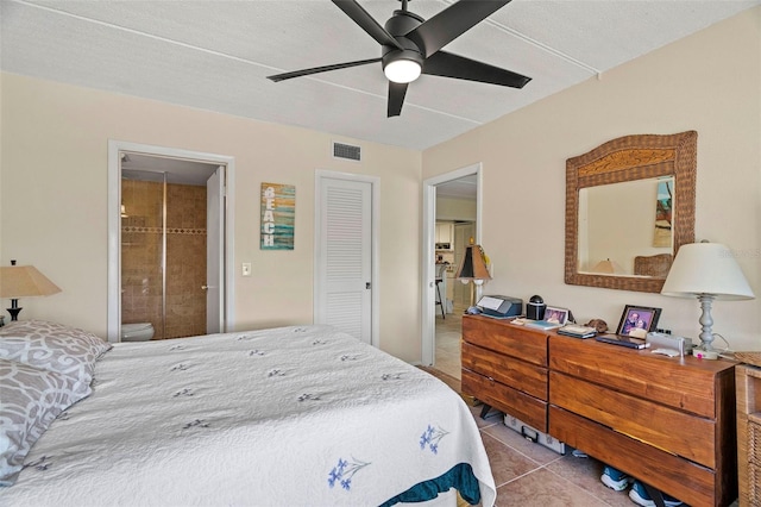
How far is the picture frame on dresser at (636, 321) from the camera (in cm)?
206.8
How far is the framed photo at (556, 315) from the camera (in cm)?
255.7
